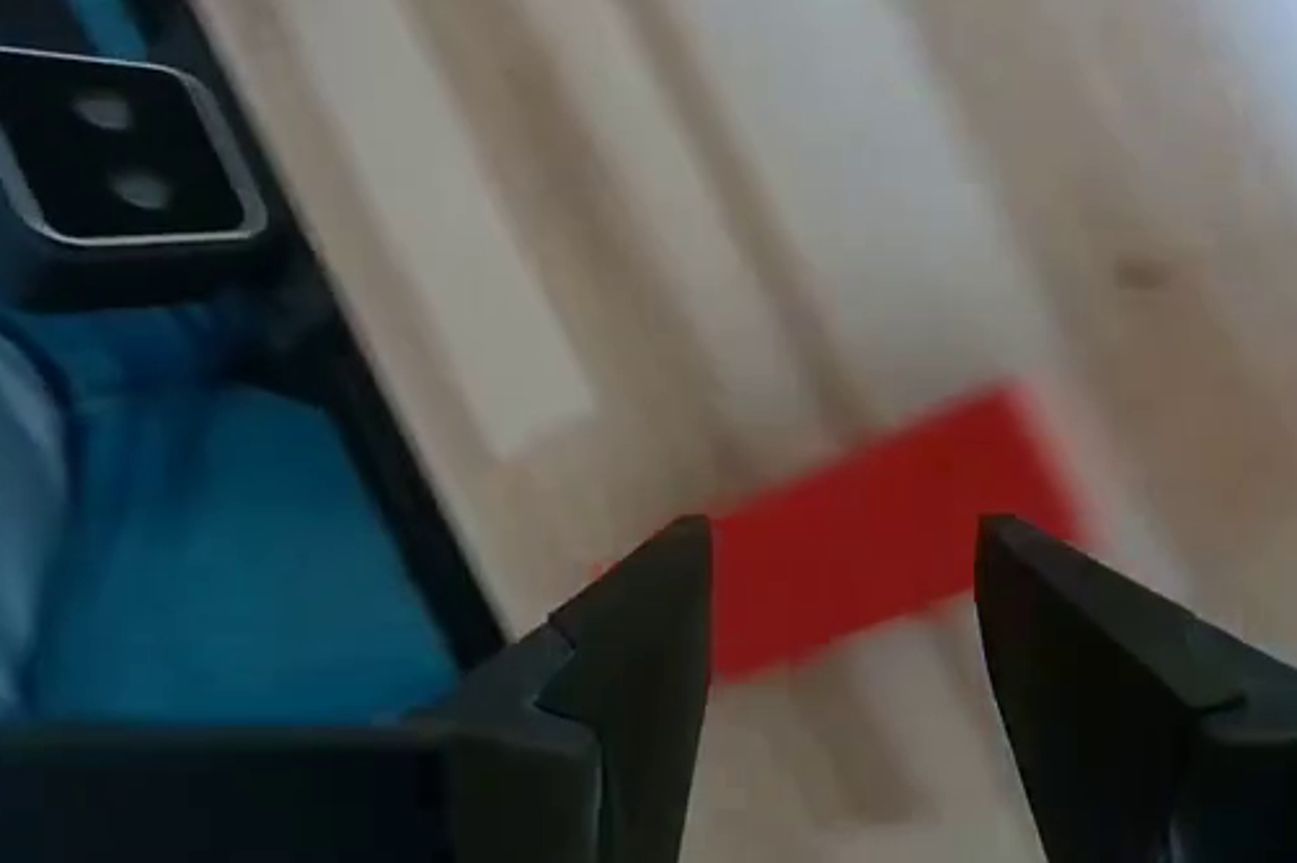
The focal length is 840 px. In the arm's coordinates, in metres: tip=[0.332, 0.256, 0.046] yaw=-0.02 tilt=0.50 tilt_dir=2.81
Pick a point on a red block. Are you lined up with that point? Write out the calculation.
Red block: at (846, 549)
Where the gripper would land: (920, 483)
Error right in the image: about -0.012 m
Error up in the image: about -0.012 m
Image right, in the arm's axes = (cos(yaw), sin(yaw)) = (cos(-0.02), sin(-0.02)) = (1.000, -0.020)
Image up, in the arm's axes = (-sin(yaw), cos(yaw)) = (0.020, 1.000)
Move = error right * image right + error up * image up = -0.012 * (1.000, -0.020) + (-0.012) * (0.020, 1.000) = (-0.012, -0.012) m
New position = tip + move = (0.332, 0.256) + (-0.012, -0.012) = (0.320, 0.244) m
Distance to move = sqrt((-0.012)^2 + (-0.012)^2) = 0.017 m
Lined up (within 0.02 m)? 0.017 < 0.02, so yes
